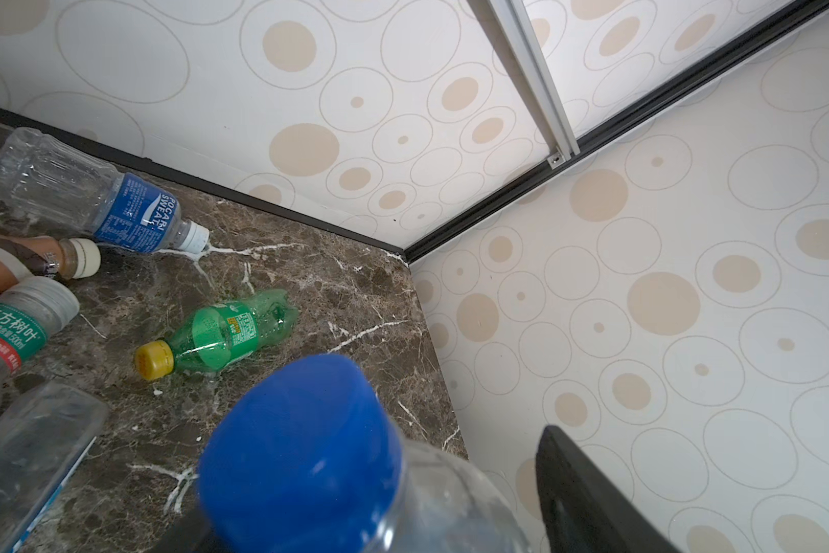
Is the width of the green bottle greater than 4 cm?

yes

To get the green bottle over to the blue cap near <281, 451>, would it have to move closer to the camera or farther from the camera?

closer

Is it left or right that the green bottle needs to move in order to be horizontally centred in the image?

right

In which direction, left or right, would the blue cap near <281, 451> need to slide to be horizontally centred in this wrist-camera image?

right

